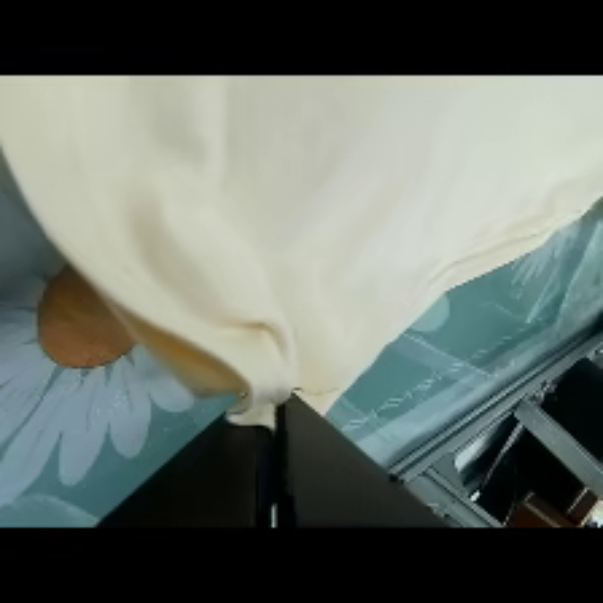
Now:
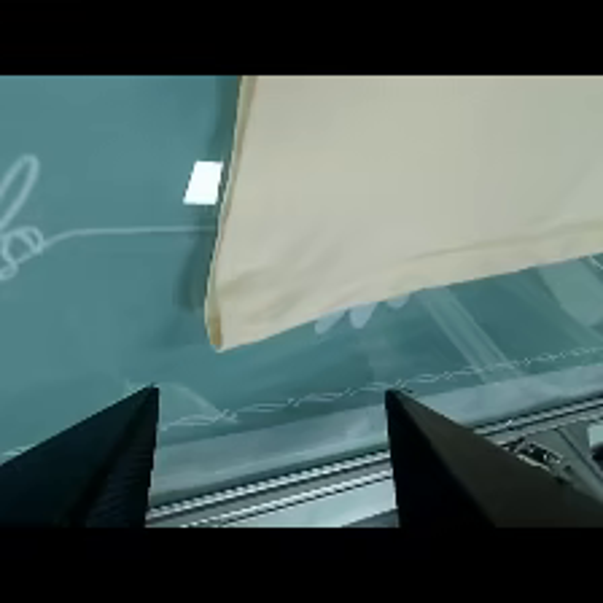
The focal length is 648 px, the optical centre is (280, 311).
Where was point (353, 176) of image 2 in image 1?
[66, 210]
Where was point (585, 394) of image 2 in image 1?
[454, 414]
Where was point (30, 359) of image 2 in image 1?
out of view
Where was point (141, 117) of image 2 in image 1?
out of view
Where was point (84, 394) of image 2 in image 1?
out of view
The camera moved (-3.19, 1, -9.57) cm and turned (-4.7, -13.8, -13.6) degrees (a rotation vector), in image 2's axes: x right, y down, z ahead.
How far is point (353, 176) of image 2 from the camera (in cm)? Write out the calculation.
Match in image 1: (66, 210)
Lens distortion: small
Corrected for the turn = (66, 210) rotated by (4.7, 13.8, 13.6) degrees = (260, 132)
Shift in x = 260 − 353 = -93 px
Pixels from centre = 260 − 280 = -20 px
Depth = (focal length × move right − pixels from centre × move ahead) / shift = (648 × (-3.19) − (-20) × (-9.57)) / (-93) = (-2067.12 − 191.4) / (-93) = -2258.52 / (-93) = 24.3 cm
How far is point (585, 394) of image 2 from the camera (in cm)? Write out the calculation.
Match in image 1: (454, 414)
Lens distortion: small
Corrected for the turn = (454, 414) rotated by (4.7, 13.8, 13.6) degrees = (605, 428)
Shift in y = 428 − 394 = 34 px
Pixels from centre = 428 − 311 = 117 px
Depth = (focal length × move down − pixels from centre × move ahead) / shift = (648 × 1 − 117 × (-9.57)) / 34 = (648 − (-1119.69)) / 34 = 1767.69 / 34 = 52.0 cm
